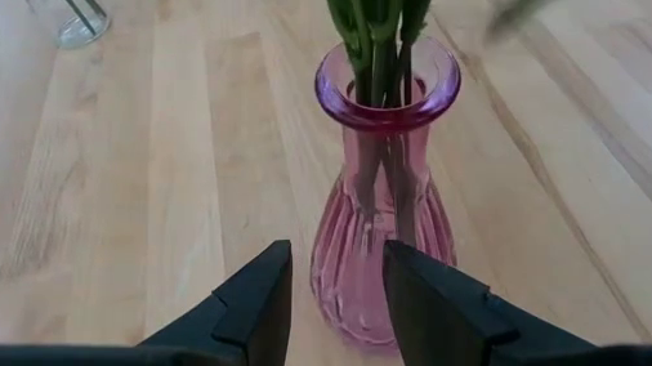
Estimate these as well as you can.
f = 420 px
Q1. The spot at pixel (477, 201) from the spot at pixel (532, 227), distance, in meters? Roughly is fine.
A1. Around 0.03 m, point to point.

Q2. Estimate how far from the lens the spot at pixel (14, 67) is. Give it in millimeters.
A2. About 382 mm.

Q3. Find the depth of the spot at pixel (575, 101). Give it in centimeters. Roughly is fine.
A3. Estimated at 28 cm.

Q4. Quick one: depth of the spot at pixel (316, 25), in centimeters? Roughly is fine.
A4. 36 cm or so.

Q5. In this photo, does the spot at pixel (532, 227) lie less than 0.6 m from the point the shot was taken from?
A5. Yes

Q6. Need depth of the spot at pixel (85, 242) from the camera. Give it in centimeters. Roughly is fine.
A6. 26 cm, roughly.

